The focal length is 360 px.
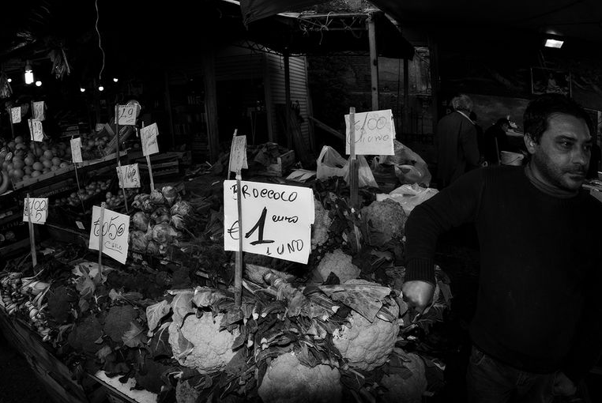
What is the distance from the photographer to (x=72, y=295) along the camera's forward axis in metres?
2.78

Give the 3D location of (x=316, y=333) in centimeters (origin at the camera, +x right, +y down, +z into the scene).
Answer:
(8, 63, 169)

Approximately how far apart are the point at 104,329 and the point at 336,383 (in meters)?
1.68

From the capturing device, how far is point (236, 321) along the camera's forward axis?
69.9 inches

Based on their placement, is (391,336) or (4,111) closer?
(391,336)

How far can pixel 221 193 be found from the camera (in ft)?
12.7

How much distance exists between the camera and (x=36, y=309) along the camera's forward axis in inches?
114

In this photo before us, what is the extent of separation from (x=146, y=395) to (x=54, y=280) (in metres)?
1.78

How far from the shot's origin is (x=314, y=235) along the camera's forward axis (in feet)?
8.18

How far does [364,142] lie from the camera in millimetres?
2825

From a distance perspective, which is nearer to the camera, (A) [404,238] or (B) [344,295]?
(B) [344,295]

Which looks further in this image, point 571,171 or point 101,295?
point 101,295

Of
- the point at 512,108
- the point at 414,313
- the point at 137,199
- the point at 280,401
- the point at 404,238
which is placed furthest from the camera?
the point at 512,108

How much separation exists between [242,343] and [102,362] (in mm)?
1284

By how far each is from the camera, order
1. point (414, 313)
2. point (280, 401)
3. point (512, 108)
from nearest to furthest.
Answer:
1. point (280, 401)
2. point (414, 313)
3. point (512, 108)

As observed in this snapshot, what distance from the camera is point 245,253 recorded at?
2483 mm

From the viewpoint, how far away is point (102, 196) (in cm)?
517

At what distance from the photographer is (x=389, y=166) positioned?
13.5 ft

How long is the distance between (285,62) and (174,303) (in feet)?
27.4

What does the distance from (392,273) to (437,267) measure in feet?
1.34

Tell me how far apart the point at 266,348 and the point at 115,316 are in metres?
1.27

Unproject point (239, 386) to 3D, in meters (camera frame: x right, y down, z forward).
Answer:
(-0.30, 0.92, 1.74)

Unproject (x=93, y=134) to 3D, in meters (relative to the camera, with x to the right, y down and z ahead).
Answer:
(-4.03, -1.28, 7.11)
